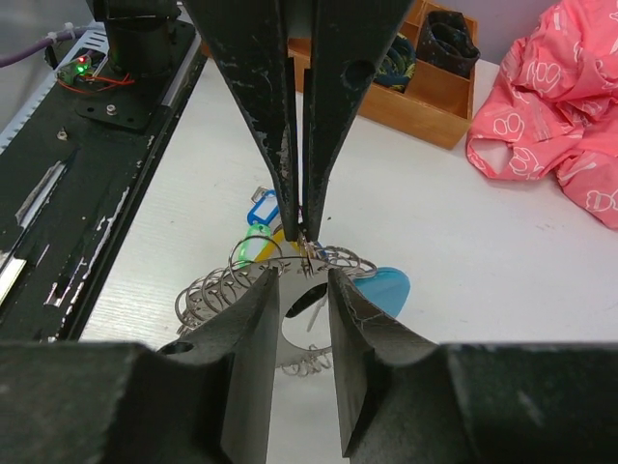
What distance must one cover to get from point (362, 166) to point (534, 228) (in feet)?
0.734

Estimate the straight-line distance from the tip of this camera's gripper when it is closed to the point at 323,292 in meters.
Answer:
0.025

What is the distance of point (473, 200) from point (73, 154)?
0.434m

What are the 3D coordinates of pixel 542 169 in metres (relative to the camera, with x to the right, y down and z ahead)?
(0.290, -0.079, 0.464)

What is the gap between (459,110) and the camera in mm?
504

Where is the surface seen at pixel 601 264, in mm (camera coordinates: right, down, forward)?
(352, 37, 449)

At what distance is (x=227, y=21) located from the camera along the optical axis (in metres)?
0.075

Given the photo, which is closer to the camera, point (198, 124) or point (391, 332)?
point (391, 332)

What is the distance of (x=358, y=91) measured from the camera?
0.095m

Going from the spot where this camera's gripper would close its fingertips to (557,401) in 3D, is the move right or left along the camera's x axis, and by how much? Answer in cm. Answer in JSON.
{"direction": "right", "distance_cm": 2.3}

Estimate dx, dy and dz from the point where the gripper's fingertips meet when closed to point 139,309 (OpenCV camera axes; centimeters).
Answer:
(-13.4, 4.4, 15.1)

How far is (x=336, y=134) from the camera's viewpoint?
0.357 feet

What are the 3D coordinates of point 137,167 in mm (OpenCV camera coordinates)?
(-166, -64, 365)

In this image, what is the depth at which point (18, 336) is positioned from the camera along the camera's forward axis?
27.0 cm

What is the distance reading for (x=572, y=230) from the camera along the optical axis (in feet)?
1.534

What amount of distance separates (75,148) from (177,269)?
0.522ft

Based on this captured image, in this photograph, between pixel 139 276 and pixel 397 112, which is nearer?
pixel 139 276

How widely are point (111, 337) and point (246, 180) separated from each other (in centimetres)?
19.0

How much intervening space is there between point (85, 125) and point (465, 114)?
0.432m

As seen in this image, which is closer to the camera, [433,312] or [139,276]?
[139,276]

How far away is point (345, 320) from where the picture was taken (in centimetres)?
9.5

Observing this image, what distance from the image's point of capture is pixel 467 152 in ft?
1.604

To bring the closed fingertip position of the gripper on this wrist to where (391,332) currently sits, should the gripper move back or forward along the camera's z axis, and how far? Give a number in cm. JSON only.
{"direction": "back", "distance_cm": 6.3}

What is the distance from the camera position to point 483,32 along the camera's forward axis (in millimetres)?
636

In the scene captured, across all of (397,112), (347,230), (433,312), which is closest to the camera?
(433,312)

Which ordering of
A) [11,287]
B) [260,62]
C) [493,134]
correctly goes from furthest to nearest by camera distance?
[493,134], [11,287], [260,62]
